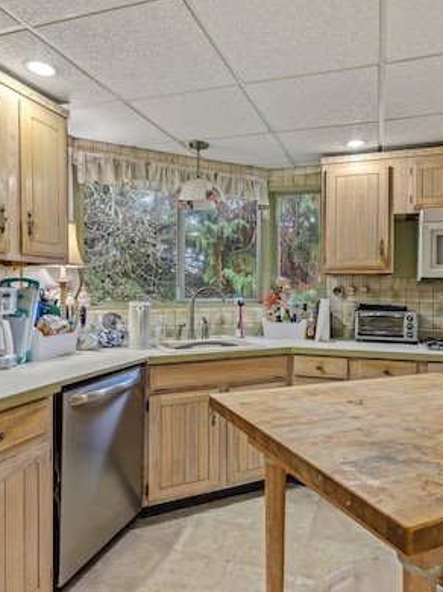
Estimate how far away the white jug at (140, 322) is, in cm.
265.8
